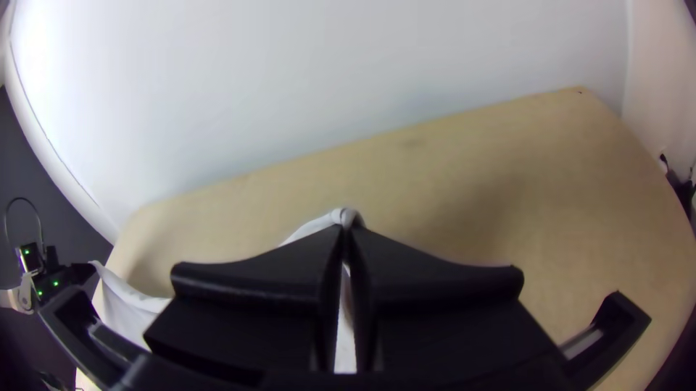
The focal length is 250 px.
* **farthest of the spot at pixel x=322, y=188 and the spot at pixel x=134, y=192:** The spot at pixel x=134, y=192
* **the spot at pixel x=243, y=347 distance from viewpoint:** 2.8 cm
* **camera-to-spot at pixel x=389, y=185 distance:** 27.7 cm
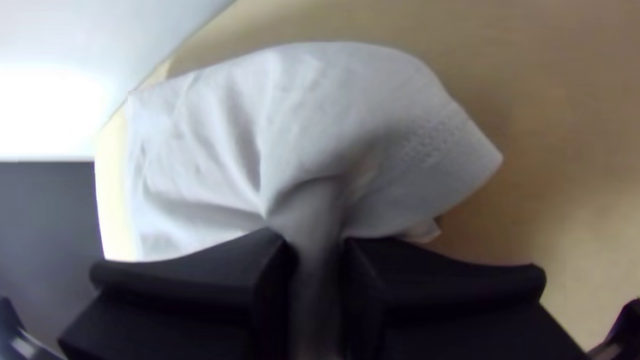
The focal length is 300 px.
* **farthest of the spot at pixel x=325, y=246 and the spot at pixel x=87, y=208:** The spot at pixel x=87, y=208
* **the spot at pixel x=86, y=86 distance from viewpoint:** 32.8 cm
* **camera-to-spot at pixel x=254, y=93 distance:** 13.3 cm
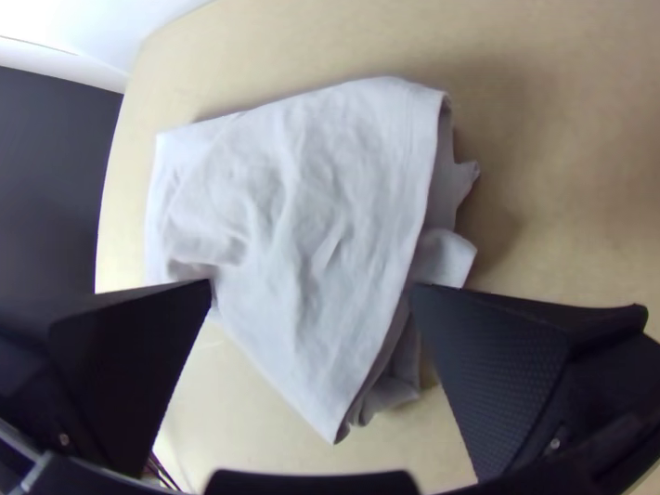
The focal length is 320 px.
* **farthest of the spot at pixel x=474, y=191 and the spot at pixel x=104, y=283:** The spot at pixel x=104, y=283
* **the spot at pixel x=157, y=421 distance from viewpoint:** 7.0 cm
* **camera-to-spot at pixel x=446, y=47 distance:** 15.7 cm
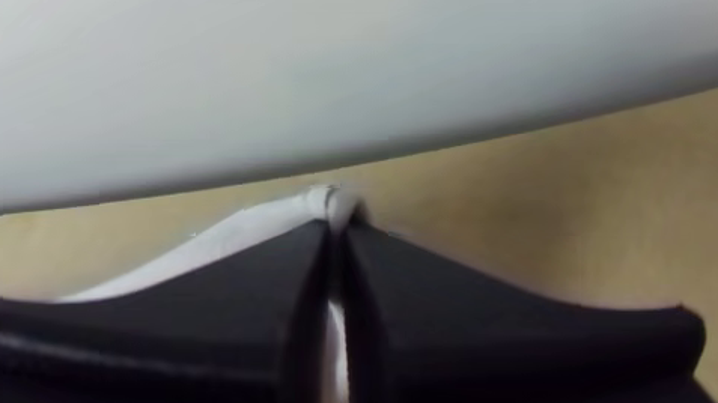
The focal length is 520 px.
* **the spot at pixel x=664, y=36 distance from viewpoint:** 20.9 cm
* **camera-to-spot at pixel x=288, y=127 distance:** 26.3 cm
